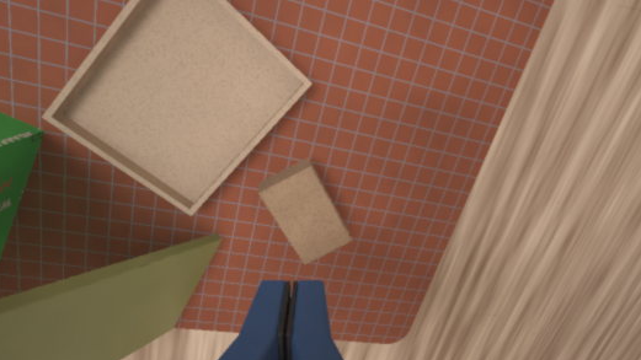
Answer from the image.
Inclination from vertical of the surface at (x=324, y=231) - 90°
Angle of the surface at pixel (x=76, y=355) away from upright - 37°
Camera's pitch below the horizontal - 65°
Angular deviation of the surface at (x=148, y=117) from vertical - 90°
